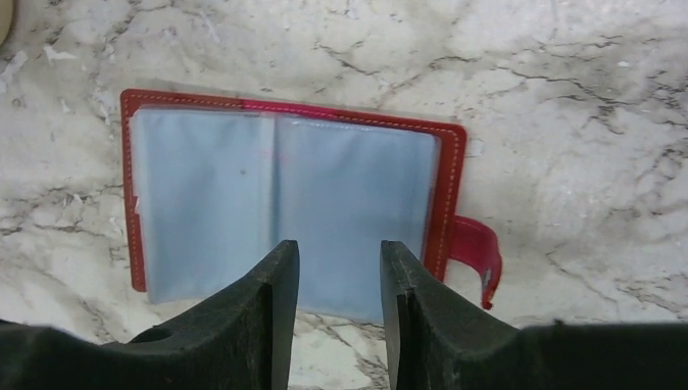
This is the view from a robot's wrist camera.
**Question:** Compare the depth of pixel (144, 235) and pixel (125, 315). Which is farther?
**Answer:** Pixel (125, 315)

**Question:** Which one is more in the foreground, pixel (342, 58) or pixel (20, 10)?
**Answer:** Pixel (342, 58)

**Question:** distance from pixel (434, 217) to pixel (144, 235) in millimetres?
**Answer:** ~136 millimetres

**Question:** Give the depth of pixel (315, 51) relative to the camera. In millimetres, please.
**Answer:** ~193 millimetres

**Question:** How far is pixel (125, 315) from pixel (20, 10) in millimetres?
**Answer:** ~173 millimetres

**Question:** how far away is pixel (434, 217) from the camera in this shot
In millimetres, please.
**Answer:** ~197 millimetres

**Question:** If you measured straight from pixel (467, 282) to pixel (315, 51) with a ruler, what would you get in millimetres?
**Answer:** ~126 millimetres

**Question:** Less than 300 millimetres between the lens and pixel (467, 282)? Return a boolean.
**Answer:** True

